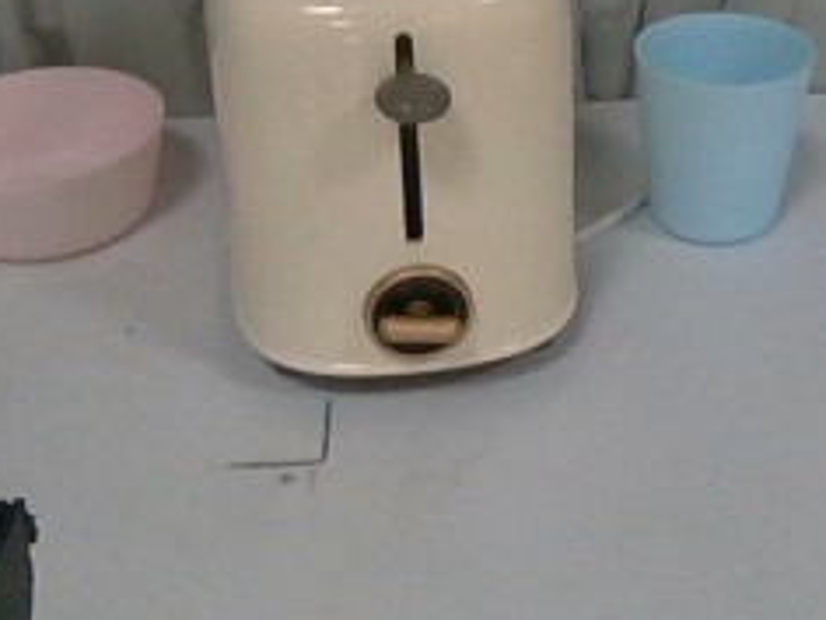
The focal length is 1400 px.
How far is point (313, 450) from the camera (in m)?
0.506
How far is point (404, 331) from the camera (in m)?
0.496
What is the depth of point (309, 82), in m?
0.466
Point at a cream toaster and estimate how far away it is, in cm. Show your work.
Pixel: (393, 75)
Opposite edges: (216, 101), (573, 96)
Apparent size = √((573 - 216)² + (101 - 96)²) = 357 px
Real size ≈ 12.6 cm
Distance from the camera = focal length × real size / apparent size = 1400 × 12.6 / 357 = 49.4 cm
